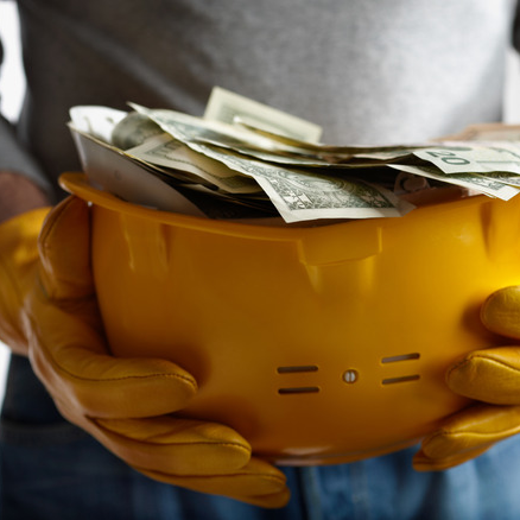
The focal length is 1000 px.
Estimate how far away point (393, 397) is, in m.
0.49
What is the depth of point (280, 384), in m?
0.48
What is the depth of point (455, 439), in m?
0.50
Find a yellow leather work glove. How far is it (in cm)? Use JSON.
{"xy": [100, 378], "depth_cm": 50.1}
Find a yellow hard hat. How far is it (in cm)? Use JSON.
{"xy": [317, 311], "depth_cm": 46.8}
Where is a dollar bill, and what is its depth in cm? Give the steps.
Location: (312, 191)
Endpoints: (191, 146), (405, 213)
Span in the image = sqrt((405 - 191)**2 + (213 - 146)**2) = 224 px
Physical span ~ 10.0 cm
Distance from the camera = focal length * physical span / span in the image = 1000 * 10.0 / 224 = 44.6 cm
